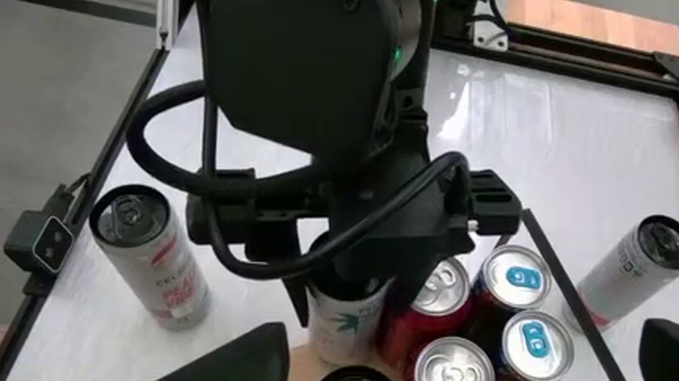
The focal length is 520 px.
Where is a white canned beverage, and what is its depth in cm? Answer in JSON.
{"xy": [653, 256], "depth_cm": 42.9}
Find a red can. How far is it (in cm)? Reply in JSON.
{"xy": [450, 372], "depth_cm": 33.9}
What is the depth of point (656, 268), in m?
0.429
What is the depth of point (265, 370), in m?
0.091
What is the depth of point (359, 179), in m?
0.237
